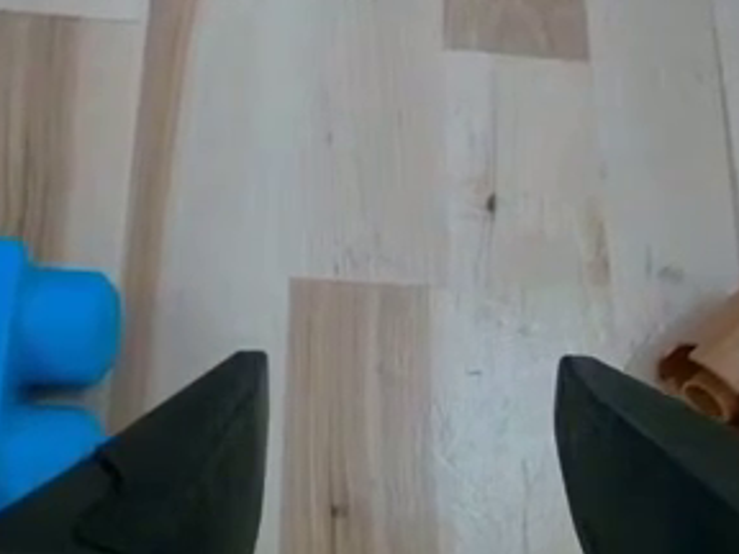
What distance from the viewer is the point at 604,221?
0.24m

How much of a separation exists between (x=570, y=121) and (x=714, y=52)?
0.190 feet

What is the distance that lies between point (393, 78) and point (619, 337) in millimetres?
98

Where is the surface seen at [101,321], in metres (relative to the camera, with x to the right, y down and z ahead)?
(-0.062, 0.010, 0.189)

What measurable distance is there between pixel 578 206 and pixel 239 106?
0.333 ft

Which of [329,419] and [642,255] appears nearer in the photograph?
[329,419]

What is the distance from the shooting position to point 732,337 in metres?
0.21

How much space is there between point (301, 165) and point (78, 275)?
70 millimetres

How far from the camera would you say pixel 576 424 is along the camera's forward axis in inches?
3.92

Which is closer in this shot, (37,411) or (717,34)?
(37,411)

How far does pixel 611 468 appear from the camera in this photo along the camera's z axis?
0.293 feet

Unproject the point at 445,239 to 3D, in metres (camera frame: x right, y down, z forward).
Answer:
(0.021, -0.011, 0.232)

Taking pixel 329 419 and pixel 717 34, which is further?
pixel 717 34

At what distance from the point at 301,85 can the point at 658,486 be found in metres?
0.18

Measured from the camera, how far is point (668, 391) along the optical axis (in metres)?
0.23

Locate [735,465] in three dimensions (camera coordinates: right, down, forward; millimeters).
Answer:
(32, 17, 75)

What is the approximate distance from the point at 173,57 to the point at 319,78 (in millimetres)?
42

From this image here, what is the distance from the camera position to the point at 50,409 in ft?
0.61

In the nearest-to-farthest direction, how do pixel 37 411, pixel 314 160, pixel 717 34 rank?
pixel 37 411 < pixel 314 160 < pixel 717 34

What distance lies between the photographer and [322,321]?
22.0cm

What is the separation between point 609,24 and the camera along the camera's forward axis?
0.859 feet

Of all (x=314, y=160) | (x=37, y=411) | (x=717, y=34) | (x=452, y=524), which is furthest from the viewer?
(x=717, y=34)

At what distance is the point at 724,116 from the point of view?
10.21 inches
